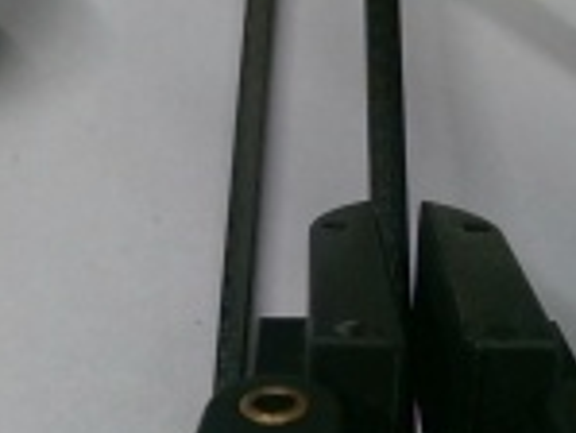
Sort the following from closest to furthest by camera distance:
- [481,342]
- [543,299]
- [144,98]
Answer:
[481,342] → [543,299] → [144,98]

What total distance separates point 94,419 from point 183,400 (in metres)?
0.01

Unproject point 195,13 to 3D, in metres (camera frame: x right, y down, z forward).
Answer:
(-0.017, -0.038, 0.159)

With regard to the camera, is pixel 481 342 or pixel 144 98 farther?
pixel 144 98

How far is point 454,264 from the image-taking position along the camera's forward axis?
84mm

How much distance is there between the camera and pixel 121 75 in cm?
15.5

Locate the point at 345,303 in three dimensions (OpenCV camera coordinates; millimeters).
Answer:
(6, 8, 80)

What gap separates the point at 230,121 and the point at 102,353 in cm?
4.6

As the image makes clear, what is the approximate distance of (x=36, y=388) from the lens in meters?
0.13

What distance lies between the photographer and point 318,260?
0.09 m

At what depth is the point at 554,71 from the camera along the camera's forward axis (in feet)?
0.49

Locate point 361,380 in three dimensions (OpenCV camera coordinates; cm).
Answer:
(0.7, 1.4, 7.4)

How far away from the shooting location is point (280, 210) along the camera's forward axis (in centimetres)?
14.1

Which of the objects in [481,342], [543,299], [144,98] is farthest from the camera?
[144,98]

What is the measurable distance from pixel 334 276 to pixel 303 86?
7.3cm

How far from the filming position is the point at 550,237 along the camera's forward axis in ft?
0.44

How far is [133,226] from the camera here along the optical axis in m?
0.14

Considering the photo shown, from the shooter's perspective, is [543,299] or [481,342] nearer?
[481,342]

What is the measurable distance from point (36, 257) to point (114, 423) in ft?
0.10

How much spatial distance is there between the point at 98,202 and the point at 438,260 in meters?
0.07

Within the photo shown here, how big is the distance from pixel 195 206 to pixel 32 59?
45 millimetres

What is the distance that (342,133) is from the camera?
0.478 feet

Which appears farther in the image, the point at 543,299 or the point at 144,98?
the point at 144,98
